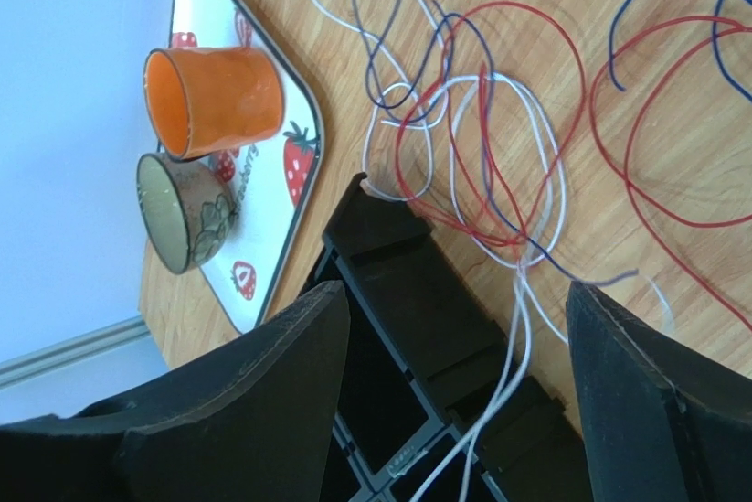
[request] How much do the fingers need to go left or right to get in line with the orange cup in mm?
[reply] Around 193 millimeters to the left.
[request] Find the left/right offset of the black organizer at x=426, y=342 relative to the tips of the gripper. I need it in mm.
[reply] Around 19 millimeters to the left.
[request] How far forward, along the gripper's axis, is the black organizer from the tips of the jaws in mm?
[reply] 88 millimeters from the fingertips.
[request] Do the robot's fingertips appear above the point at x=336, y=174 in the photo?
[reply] No.
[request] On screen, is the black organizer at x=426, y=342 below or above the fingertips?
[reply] In the frame, the black organizer at x=426, y=342 is below the fingertips.
